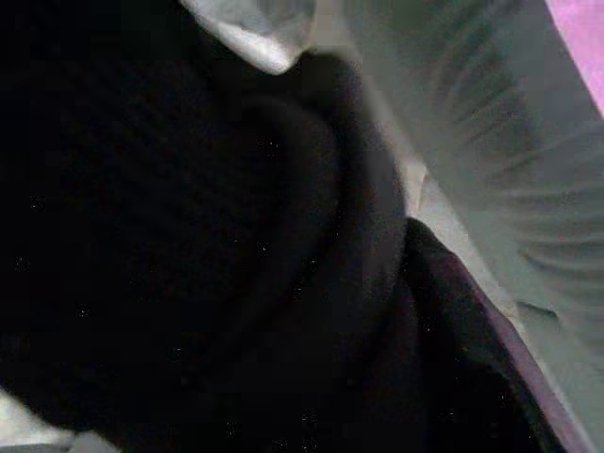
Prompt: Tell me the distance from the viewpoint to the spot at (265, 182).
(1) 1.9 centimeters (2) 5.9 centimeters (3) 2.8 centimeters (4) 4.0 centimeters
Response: 2

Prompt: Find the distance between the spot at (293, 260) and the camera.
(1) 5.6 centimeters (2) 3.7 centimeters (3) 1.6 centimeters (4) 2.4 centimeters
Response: 1

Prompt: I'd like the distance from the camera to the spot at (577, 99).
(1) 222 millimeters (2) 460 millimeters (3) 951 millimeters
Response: 1

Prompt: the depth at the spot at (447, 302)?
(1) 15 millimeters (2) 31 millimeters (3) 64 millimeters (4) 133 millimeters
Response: 3

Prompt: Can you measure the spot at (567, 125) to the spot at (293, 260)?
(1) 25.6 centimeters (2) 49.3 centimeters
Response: 1

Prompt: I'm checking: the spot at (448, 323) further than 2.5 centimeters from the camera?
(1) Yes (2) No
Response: 1

